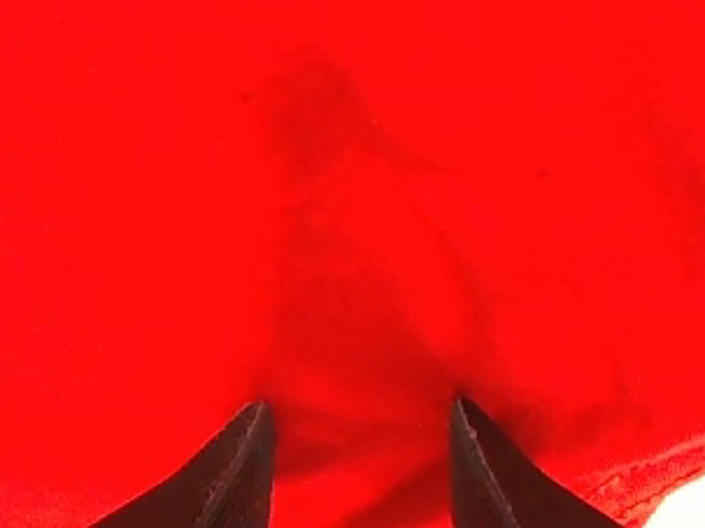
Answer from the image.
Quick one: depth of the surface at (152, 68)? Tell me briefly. The camera depth at the surface at (152, 68) is 11.9 centimeters.
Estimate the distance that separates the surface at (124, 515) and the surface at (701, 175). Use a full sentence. From the surface at (124, 515) to the surface at (701, 175) it is 8.4 centimeters.
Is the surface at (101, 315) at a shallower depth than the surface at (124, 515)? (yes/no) no
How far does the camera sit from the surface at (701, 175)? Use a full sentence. The surface at (701, 175) lies at roughly 12.1 centimeters from the camera.
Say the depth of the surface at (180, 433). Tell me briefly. The surface at (180, 433) is at a depth of 14.9 centimeters.
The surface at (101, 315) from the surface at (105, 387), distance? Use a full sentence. Taking depth into account, the surface at (101, 315) and the surface at (105, 387) are 1.3 centimeters apart.
